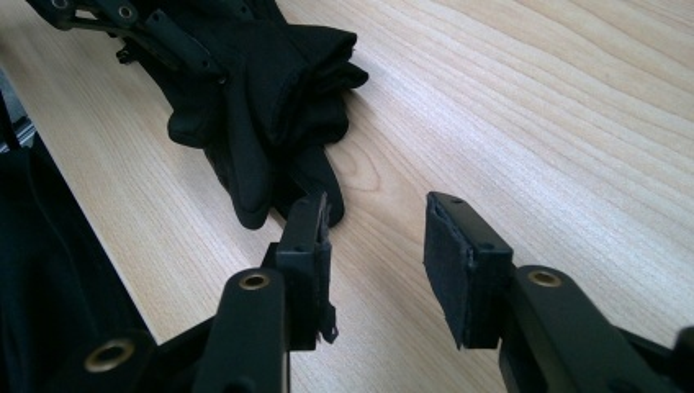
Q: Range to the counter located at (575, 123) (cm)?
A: 15.0
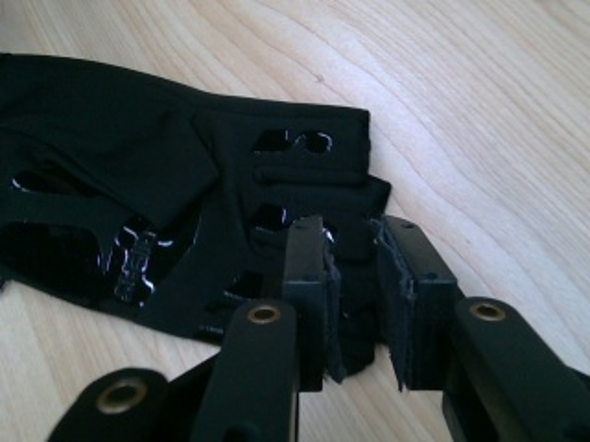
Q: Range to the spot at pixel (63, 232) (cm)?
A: 15.4
